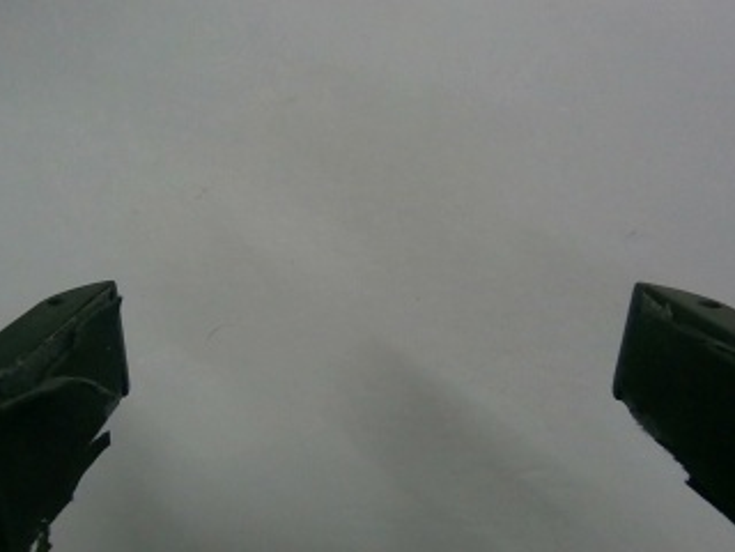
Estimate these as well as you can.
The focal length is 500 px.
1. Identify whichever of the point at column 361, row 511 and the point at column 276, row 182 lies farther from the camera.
The point at column 276, row 182.
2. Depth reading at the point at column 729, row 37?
20.8cm.
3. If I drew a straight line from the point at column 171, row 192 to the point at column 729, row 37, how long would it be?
22.2cm.
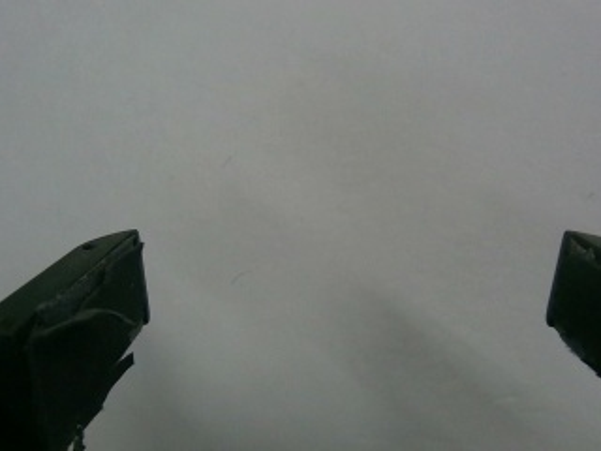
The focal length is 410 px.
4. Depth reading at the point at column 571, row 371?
13.3cm.
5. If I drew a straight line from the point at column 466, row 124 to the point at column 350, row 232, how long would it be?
7.0cm.
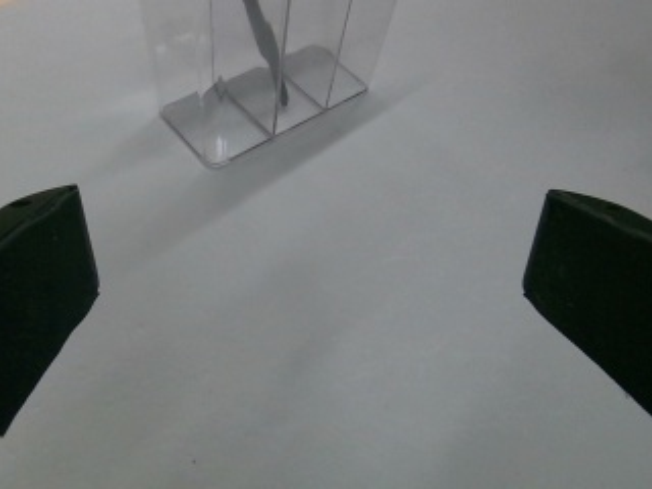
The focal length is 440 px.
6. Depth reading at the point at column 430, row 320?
21.2cm.
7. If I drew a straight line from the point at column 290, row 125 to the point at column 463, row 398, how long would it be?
17.0cm.
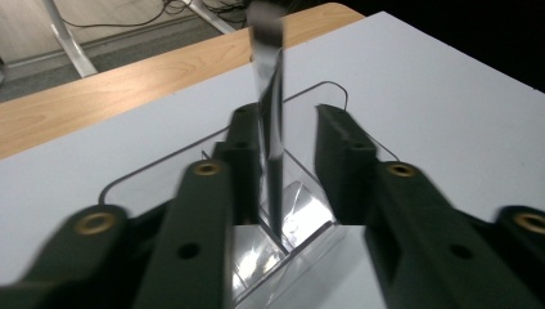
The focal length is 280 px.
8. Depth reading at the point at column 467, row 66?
39.8cm.
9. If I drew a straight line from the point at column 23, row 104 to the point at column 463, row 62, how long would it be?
54.9cm.
